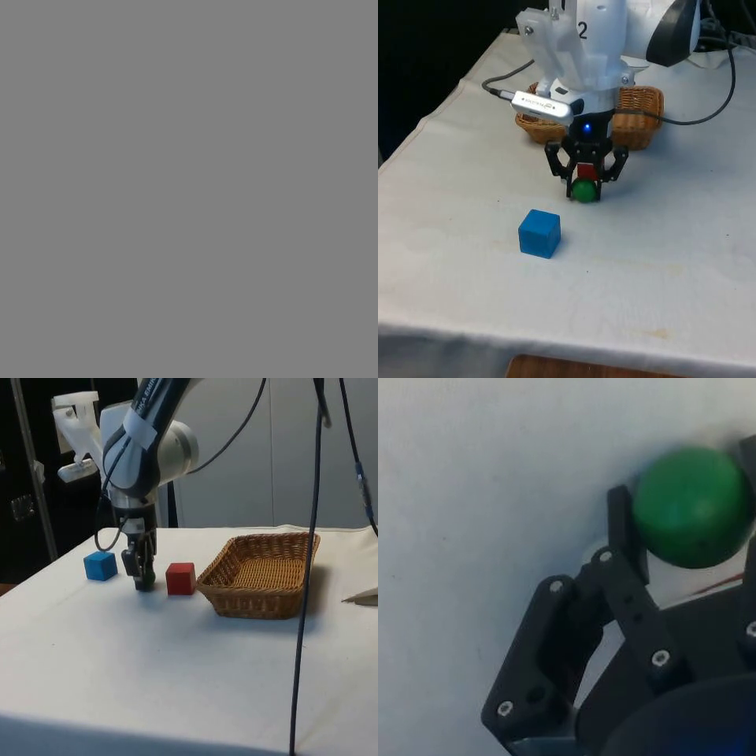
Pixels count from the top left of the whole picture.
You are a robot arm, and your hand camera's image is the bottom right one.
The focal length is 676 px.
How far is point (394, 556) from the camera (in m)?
0.278
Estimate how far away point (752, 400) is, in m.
0.246
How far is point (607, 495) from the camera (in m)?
0.266
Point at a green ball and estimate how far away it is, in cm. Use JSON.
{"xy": [694, 505], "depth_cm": 23.3}
